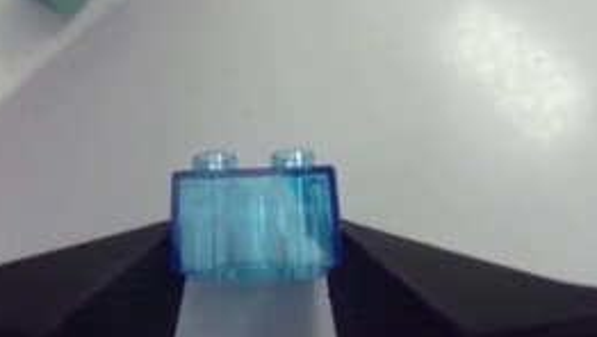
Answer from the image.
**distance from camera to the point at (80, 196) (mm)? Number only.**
133

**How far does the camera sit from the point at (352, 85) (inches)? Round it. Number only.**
5

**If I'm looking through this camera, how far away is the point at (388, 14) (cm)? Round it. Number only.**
15

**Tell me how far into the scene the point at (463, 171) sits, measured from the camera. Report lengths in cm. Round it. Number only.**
13

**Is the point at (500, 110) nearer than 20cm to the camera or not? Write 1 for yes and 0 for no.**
1

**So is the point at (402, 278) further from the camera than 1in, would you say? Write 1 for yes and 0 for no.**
1

